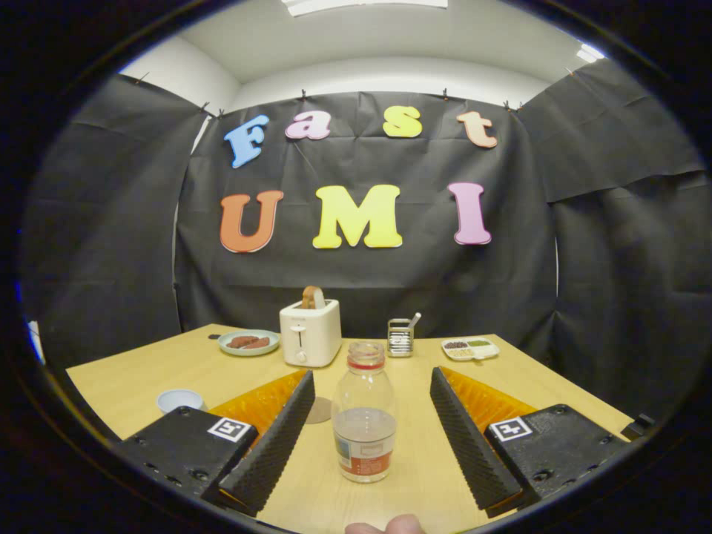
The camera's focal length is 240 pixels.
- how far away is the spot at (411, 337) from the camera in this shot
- 59.1 cm.
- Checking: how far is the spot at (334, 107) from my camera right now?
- 100.8 cm.
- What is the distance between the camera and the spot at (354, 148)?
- 96.9 cm.
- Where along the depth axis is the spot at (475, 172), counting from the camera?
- 89.2 cm.
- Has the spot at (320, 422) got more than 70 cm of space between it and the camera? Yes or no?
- No.
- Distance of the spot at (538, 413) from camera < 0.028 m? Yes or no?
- No.
